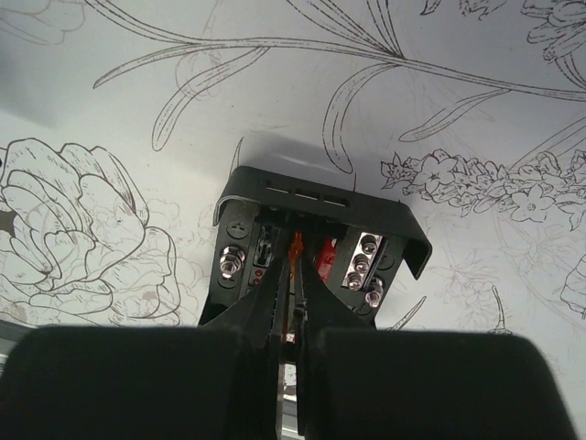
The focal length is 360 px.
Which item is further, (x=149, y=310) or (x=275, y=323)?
(x=149, y=310)

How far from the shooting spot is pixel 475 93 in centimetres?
14.7

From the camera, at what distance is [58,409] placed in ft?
0.10

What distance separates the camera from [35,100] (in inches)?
5.94

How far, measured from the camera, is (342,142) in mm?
158

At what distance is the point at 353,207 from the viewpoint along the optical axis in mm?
155

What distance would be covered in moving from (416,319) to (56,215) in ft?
0.66

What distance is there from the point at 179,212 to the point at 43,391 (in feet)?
0.49

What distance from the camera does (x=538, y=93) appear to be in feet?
0.48

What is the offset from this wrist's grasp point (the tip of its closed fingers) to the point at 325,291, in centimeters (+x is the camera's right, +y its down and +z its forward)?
(1.4, 0.2, -4.6)

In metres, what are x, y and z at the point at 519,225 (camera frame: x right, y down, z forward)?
(0.111, 0.002, 0.177)

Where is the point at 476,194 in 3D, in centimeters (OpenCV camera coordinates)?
(8.5, -1.3, 16.9)

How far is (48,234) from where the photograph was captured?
0.18 meters

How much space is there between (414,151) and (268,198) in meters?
0.07

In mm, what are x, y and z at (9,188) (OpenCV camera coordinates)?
(-138, -16, 171)

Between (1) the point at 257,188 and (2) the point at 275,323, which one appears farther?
(1) the point at 257,188

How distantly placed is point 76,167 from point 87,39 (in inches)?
2.23

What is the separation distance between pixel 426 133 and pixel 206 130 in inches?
3.75

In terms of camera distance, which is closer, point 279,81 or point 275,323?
point 275,323

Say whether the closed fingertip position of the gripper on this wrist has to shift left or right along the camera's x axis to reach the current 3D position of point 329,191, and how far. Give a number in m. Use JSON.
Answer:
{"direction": "right", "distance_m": 0.021}

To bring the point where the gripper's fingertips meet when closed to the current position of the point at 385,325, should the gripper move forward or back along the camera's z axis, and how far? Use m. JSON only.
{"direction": "forward", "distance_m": 0.062}

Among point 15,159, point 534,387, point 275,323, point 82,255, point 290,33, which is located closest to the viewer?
point 534,387

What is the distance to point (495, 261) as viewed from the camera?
7.37 inches

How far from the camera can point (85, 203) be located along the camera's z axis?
0.574ft

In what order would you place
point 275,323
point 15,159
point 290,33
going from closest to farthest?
1. point 275,323
2. point 290,33
3. point 15,159

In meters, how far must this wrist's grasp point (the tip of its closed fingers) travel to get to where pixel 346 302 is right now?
0.04

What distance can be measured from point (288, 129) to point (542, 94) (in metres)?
0.11
